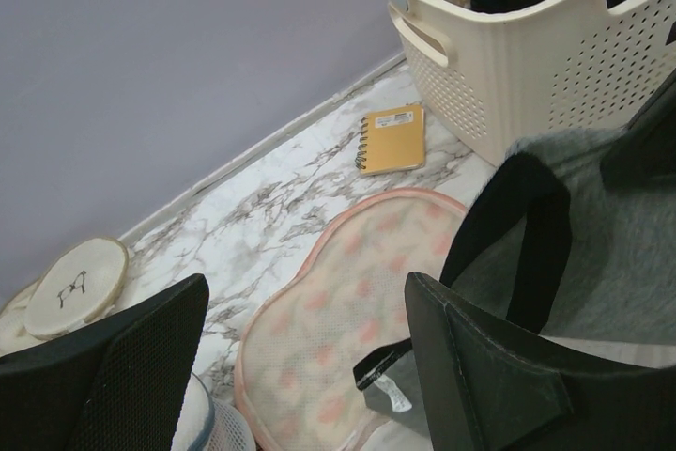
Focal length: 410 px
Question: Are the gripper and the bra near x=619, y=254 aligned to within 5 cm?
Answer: No

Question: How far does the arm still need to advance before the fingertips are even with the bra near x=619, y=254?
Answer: The along-axis distance from the fingertips to the bra near x=619, y=254 works out to 1.6 cm.

